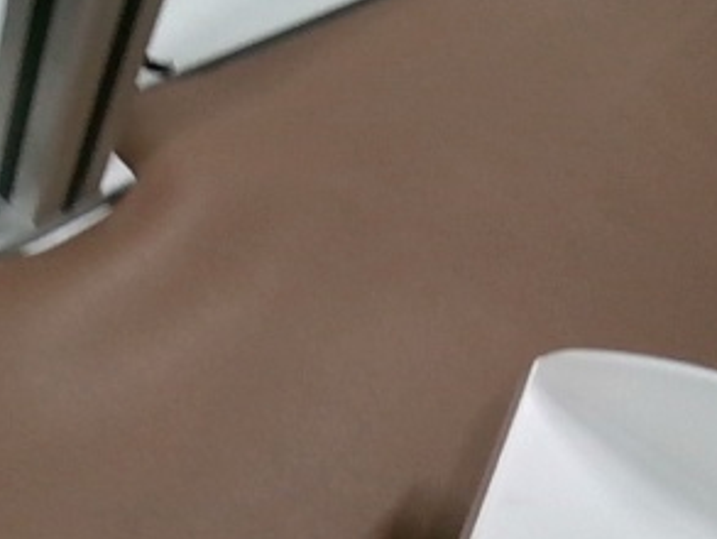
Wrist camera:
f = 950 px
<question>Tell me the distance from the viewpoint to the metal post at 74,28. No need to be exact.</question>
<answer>0.33 m.</answer>
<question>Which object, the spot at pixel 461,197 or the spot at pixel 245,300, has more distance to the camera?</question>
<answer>It's the spot at pixel 461,197.</answer>
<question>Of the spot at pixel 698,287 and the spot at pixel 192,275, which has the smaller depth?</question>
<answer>The spot at pixel 192,275, it seems.</answer>
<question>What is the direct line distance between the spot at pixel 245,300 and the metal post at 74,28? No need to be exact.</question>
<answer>Looks like 0.15 m.</answer>
